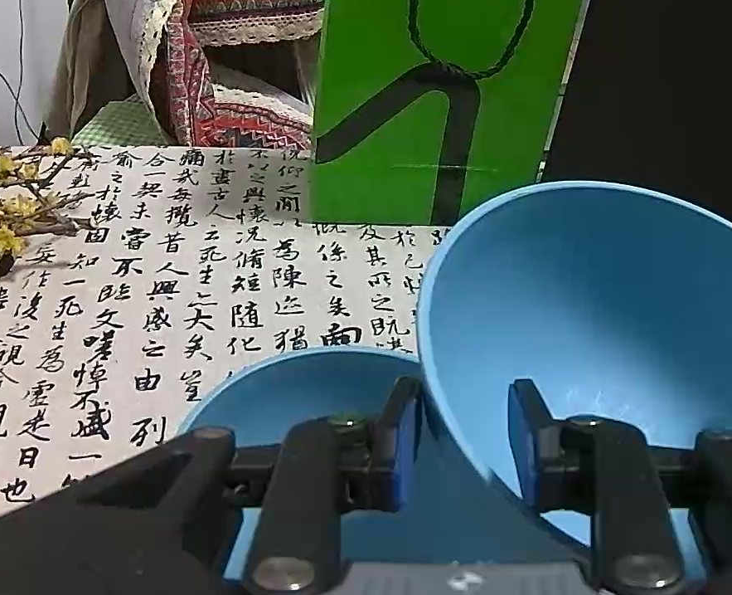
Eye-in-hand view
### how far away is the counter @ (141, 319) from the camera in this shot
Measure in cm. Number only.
38.0

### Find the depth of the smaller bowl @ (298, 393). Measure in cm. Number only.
27.8

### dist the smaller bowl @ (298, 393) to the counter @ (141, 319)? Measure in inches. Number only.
6.1

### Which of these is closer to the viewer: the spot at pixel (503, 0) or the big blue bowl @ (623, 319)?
big blue bowl @ (623, 319)

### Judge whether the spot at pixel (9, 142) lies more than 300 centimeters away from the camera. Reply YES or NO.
NO.

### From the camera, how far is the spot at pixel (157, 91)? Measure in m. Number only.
0.768

